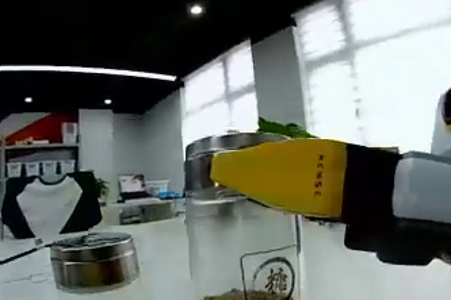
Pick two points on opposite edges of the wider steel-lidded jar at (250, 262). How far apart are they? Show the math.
Real size: about 4.6 cm
Endpoints: (190, 268), (296, 259)
Size in pixels = sqrt((296 - 190)^2 + (268 - 259)^2) = 106 px
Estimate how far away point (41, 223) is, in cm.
100.1
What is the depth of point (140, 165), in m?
5.340
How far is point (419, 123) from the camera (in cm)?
181.4
